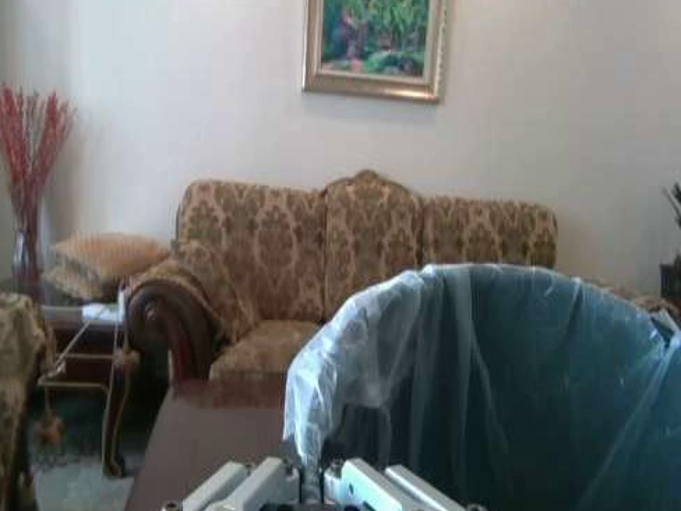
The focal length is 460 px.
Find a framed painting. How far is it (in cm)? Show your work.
Pixel: (376, 28)
Endpoints: (306, 27), (447, 33)
Apparent span = sqrt((447 - 306)^2 + (33 - 27)^2) = 141 px
Actual span: about 81.2 cm
Distance from the camera = focal length * actual span / apparent span = 460 * 81.2 / 141 = 264.9 cm
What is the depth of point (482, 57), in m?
2.663
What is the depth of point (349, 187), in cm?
247.2
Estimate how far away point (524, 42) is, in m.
2.669
